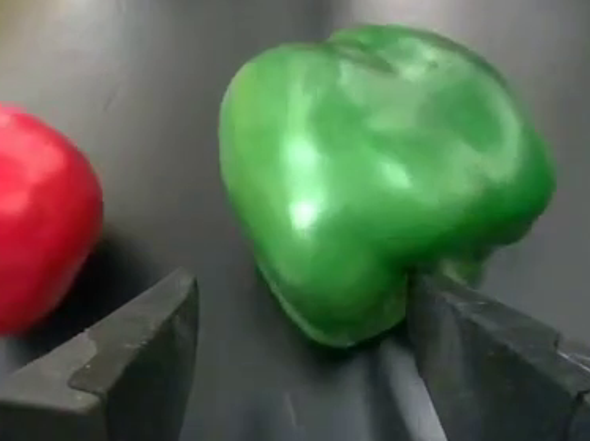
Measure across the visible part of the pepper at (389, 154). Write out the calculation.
Physical size ≈ 6.8 cm
Endpoints: (247, 235), (508, 88)
Size in the image = √((508 − 247)² + (235 − 88)²) = 300 px
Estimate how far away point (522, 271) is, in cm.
15.5
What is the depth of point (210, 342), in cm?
15.7
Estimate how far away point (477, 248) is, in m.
0.106
